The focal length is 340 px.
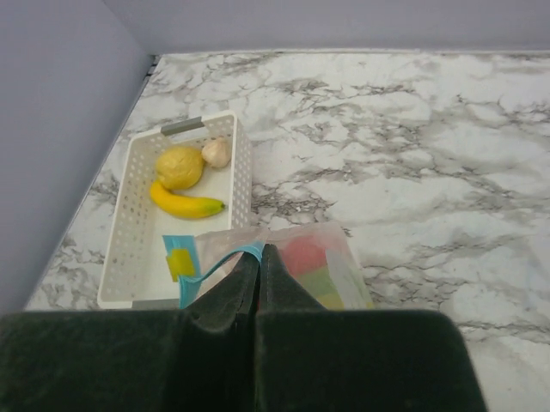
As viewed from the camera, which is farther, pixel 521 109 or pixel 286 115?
pixel 286 115

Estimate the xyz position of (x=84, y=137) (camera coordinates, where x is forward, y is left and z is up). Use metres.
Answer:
(0.726, 0.418, 0.152)

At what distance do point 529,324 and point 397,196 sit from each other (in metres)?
0.21

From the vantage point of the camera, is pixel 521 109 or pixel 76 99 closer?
pixel 521 109

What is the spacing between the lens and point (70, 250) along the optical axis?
65.2cm

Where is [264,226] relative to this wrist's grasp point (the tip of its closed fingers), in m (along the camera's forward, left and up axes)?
(0.374, 0.014, -0.009)

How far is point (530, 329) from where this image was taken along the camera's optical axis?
1.187 ft

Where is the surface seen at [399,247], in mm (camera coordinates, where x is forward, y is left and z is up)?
(443, -160, -52)

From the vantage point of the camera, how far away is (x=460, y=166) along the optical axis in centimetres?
45.5

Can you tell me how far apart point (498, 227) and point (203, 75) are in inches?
23.86

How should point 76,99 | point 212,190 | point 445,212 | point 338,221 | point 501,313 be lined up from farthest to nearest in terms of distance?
point 76,99
point 212,190
point 338,221
point 445,212
point 501,313

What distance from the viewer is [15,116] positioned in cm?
60.3

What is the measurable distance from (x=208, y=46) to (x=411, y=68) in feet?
1.42

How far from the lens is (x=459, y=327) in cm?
38.5

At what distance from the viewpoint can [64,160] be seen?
69.5 cm

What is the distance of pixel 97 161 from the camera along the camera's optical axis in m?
0.76

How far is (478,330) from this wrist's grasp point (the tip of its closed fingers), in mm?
348

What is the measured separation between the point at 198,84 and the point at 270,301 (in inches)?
27.70

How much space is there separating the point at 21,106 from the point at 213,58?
375 millimetres

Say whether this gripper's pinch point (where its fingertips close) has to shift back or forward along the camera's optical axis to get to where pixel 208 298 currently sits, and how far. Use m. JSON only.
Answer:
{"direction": "back", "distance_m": 0.060}

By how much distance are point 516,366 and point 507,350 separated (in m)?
0.02

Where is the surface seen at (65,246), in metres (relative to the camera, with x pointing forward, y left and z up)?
(0.660, 0.418, -0.077)

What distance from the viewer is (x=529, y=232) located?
397 millimetres

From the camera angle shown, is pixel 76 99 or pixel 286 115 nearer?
pixel 286 115

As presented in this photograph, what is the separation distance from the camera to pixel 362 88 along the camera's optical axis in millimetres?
559

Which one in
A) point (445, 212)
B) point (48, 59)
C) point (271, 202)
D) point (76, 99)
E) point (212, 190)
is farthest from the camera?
point (76, 99)

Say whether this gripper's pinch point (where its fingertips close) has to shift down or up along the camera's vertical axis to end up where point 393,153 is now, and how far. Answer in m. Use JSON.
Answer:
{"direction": "up", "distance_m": 0.100}
